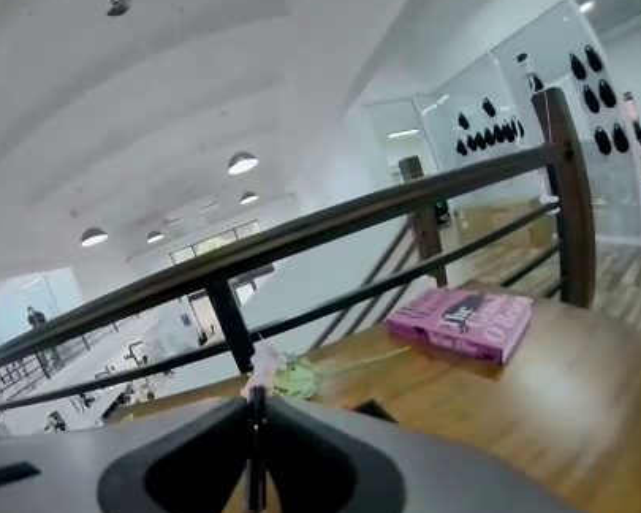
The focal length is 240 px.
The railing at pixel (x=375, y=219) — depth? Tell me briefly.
About 0.60 meters from the camera.
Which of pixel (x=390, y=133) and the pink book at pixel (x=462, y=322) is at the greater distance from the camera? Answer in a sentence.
Pixel (x=390, y=133) is further away.
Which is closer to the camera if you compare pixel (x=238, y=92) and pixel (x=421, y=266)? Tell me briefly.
Should be pixel (x=421, y=266).
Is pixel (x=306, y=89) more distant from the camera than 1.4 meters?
yes
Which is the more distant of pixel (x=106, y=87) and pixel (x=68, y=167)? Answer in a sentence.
Pixel (x=68, y=167) is more distant.
